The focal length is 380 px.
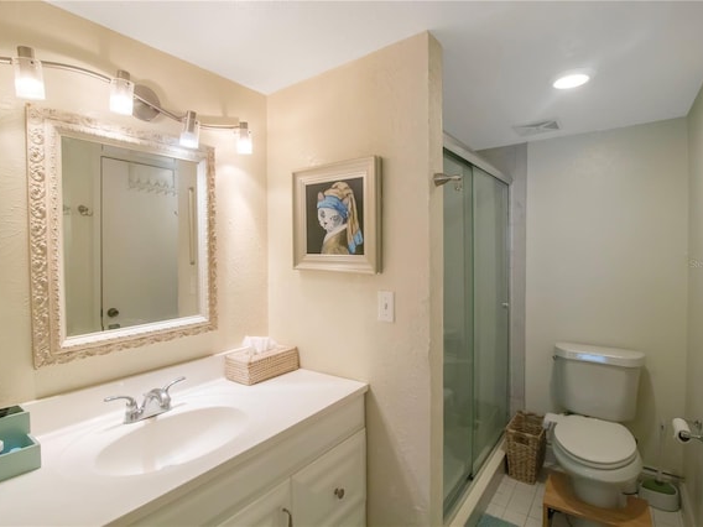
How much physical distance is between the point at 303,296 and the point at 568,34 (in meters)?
1.43

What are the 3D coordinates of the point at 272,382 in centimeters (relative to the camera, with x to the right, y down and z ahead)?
(-33, 50, 155)

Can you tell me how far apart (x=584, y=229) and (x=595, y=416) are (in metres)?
1.14

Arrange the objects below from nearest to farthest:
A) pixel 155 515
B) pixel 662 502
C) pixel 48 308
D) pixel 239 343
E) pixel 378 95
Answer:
pixel 155 515, pixel 48 308, pixel 378 95, pixel 239 343, pixel 662 502

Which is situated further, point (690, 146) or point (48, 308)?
point (690, 146)

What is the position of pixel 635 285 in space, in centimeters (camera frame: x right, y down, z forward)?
(171, 13, 233)

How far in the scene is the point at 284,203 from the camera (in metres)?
1.77

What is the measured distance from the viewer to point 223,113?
1639 mm

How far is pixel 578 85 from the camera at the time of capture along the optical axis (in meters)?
1.76

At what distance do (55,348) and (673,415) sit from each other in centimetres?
307

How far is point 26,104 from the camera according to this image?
110cm

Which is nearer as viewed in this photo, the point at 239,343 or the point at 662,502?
the point at 239,343

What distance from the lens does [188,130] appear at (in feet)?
4.61

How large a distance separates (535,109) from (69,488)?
243 cm

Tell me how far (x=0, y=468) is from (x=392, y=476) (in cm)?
123

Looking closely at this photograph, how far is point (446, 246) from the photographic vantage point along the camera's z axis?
185cm

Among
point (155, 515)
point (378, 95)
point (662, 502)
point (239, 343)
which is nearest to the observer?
point (155, 515)

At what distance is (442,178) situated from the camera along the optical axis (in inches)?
54.3

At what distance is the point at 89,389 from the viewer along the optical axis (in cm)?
122

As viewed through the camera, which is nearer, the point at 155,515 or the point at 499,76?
the point at 155,515

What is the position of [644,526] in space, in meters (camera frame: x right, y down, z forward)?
(1.38, 1.25, 1.83)

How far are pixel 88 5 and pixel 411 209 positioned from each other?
1.24 meters

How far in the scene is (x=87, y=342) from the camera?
1.22 metres
